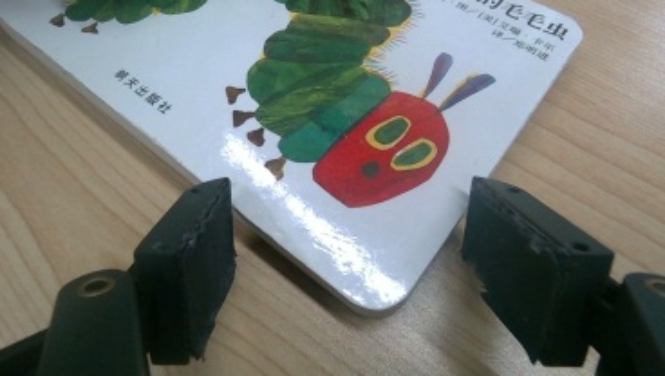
- How far off is the spot at pixel (649, 40) from whoever took this picture? (Unit: millimeters)
- 151 mm.
- How far off is the spot at pixel (477, 235) from whoever took this picture? (Unit: millimeters)
- 85 mm.
- How far off is the spot at pixel (362, 35) from whoever took this picture? (Unit: millimeters)
- 136 mm.
- How far off is the spot at pixel (624, 263) from whoever took this picture? (Unit: millimeters)
- 107 mm.
- How far off is the spot at pixel (22, 264) from whoever took this picture? (Unit: millimeters)
- 106 mm.
